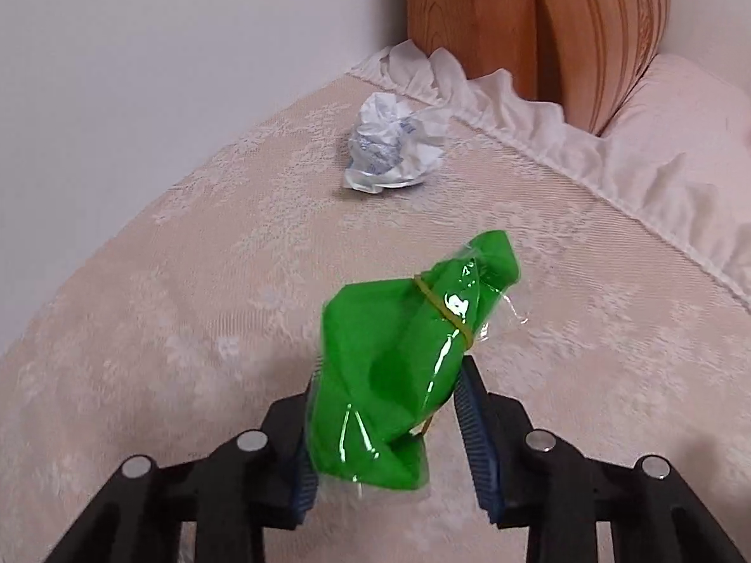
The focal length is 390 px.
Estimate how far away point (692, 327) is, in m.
0.21
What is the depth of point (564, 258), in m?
0.25
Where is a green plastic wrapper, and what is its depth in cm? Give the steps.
Location: (399, 337)
Endpoints: (323, 312), (457, 372)
Apparent size = √((457 − 323)² + (372 − 312)²) = 147 px
Real size ≈ 4.2 cm
Depth = focal length × real size / apparent size = 390 × 4.2 / 147 = 11.1 cm
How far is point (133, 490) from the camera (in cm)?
5.5
